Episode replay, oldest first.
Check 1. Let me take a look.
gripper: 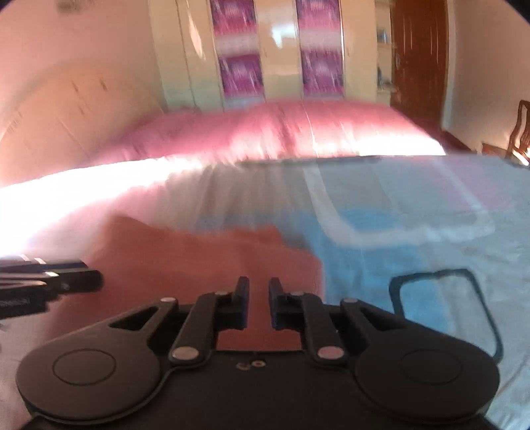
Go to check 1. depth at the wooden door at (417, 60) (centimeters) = 196.4
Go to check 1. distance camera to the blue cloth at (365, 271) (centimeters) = 21.5
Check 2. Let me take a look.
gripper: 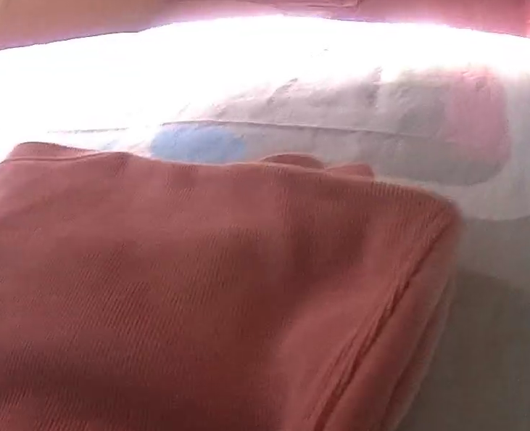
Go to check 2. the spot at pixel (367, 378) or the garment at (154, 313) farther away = garment at (154, 313)
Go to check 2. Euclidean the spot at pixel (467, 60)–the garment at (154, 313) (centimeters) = 30.6
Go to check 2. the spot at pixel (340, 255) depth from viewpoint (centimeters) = 17.1
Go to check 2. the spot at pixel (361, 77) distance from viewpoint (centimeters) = 36.1
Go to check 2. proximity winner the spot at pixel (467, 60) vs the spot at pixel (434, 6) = spot at pixel (467, 60)
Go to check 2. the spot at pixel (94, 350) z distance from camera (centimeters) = 15.6
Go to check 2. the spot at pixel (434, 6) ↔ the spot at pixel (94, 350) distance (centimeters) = 137.2
